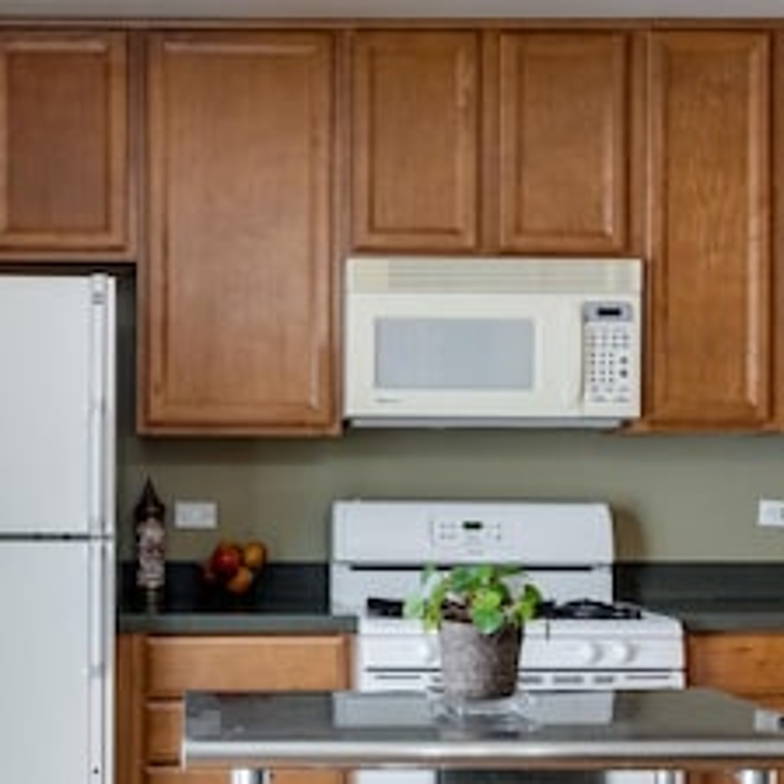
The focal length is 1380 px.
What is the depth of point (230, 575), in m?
3.75
